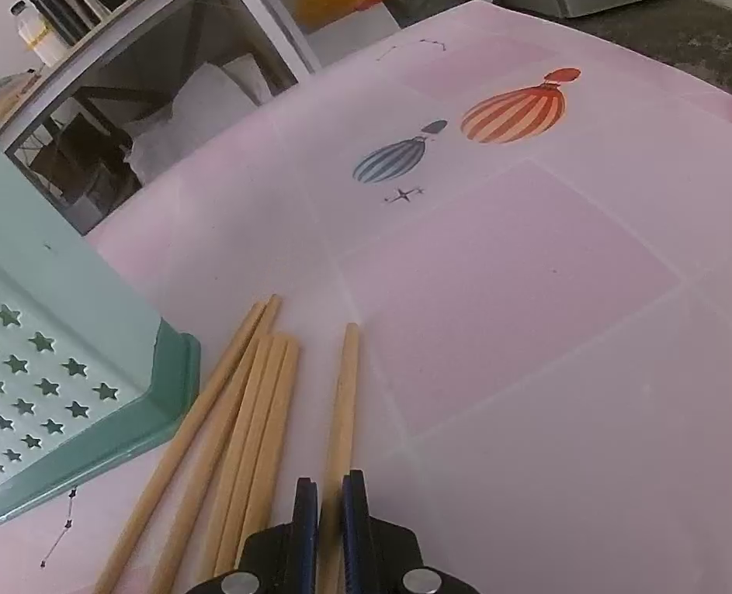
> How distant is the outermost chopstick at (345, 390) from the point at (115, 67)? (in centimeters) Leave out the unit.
208.0
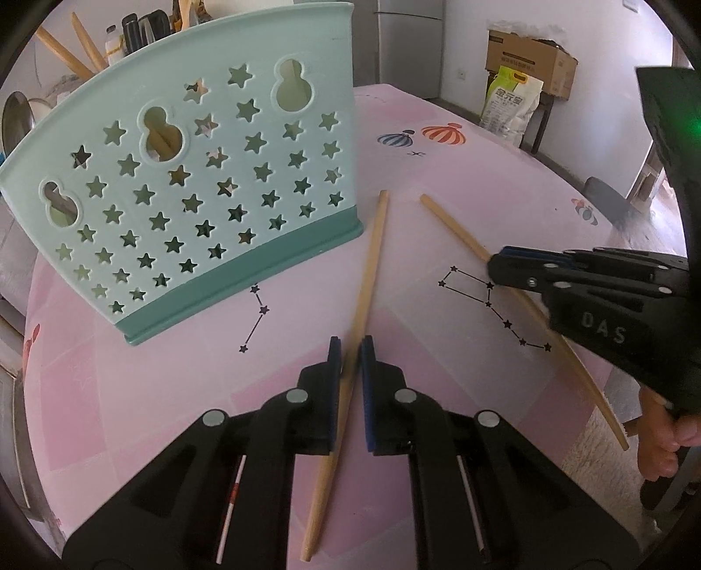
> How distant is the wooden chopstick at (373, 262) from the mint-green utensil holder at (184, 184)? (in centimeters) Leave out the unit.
12.1
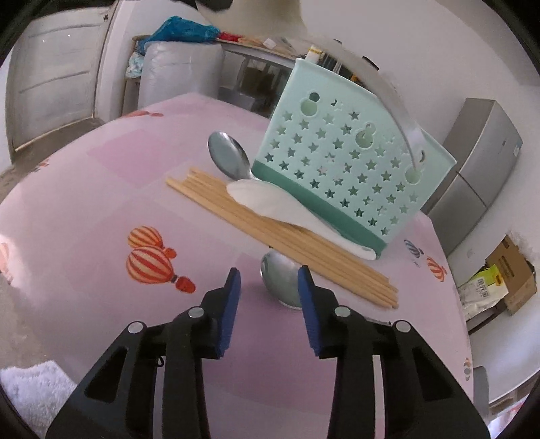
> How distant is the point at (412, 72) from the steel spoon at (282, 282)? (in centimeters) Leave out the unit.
247.3
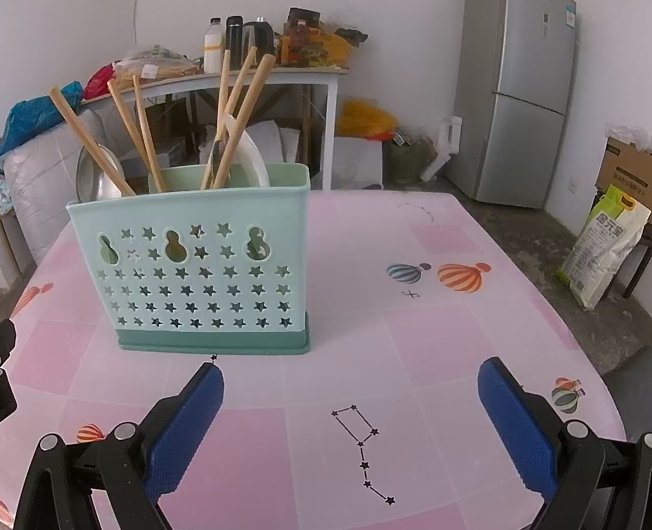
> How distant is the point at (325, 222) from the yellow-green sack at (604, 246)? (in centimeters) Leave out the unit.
123.4
